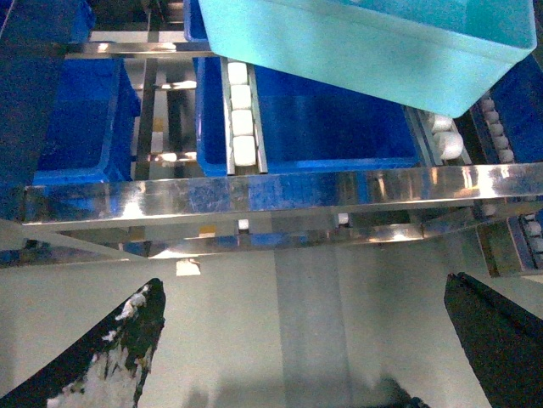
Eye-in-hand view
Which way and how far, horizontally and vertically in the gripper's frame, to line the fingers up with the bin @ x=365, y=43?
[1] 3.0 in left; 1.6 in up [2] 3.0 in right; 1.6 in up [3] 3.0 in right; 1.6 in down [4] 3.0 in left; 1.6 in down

[2]

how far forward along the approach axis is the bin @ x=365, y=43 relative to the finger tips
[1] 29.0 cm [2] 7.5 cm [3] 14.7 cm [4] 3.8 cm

[1]

